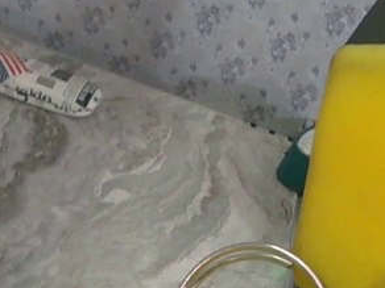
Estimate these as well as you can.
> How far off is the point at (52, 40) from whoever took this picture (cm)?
85.0
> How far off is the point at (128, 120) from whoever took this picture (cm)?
68.8
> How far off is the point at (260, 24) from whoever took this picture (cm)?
75.2
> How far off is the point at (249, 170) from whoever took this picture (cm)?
67.6
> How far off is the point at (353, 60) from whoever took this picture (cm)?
7.8
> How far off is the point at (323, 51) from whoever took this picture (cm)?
75.4
